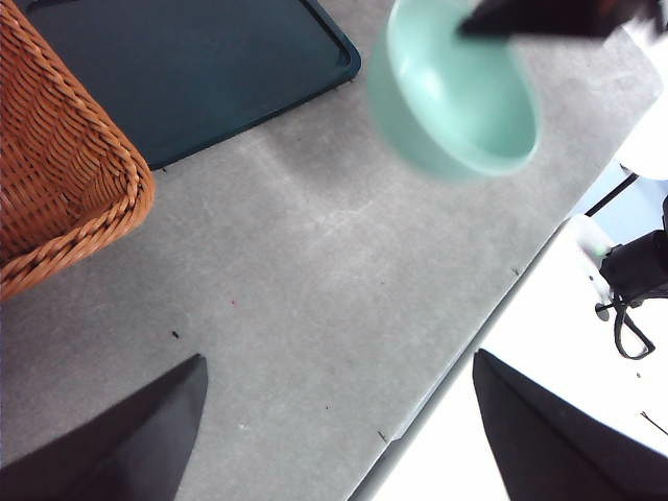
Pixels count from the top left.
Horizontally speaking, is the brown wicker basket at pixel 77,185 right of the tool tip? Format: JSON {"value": false}
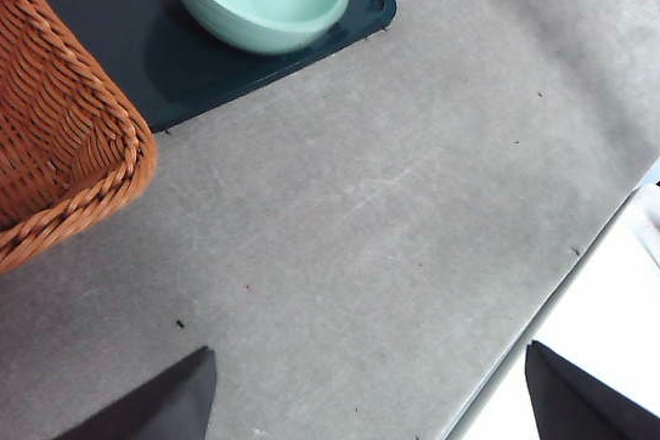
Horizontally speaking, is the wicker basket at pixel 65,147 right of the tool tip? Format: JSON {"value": false}
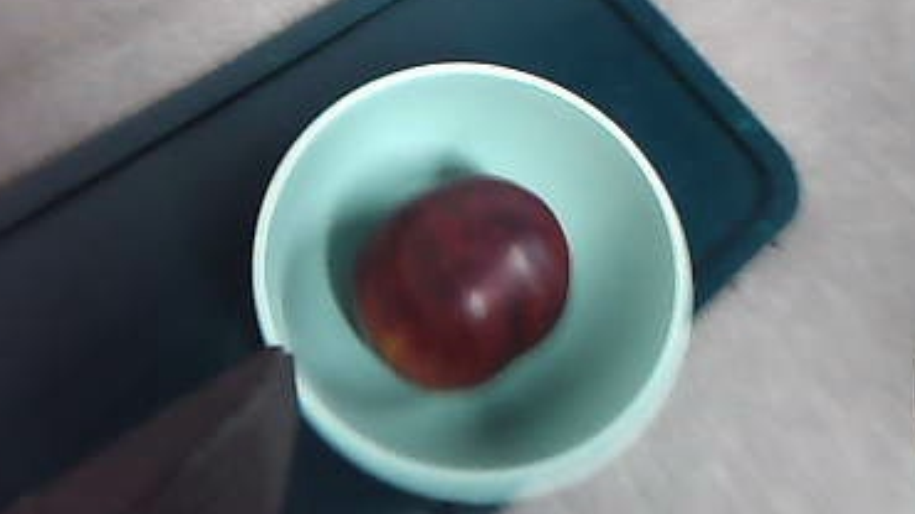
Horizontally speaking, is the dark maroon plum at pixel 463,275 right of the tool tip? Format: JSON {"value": false}
